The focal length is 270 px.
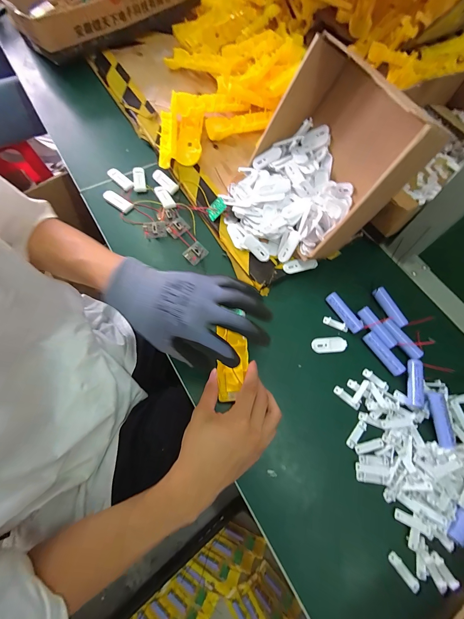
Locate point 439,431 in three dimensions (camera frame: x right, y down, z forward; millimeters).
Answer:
(256, 151, 333)

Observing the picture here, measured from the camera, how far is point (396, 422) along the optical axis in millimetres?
341

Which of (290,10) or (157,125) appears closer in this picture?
(157,125)

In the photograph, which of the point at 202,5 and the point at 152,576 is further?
the point at 152,576

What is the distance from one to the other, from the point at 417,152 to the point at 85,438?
51.8 cm

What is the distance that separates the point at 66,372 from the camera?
0.377 metres

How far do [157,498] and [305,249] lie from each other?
1.188ft

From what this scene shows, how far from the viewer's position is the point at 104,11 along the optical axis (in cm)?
58.9

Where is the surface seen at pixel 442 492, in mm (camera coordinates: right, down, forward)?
(239, 207, 306)

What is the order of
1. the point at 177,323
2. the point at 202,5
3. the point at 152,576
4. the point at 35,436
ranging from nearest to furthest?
the point at 177,323 < the point at 35,436 < the point at 202,5 < the point at 152,576

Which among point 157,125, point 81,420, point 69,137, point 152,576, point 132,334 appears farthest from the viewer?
point 152,576

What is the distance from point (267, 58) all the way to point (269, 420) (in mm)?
704

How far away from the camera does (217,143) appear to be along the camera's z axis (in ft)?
1.754

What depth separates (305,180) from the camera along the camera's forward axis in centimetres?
41.1

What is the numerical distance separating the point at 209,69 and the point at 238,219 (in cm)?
41.4

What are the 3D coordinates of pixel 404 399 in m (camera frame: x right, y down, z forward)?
(0.226, 0.118, 0.353)

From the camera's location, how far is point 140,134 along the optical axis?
55.0 centimetres

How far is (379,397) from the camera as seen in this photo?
35.2 cm

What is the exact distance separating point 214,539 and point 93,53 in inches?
53.94

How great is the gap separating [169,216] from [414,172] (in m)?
0.356

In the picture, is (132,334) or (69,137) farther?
(69,137)

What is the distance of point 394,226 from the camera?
402mm

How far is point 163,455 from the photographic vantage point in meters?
0.379
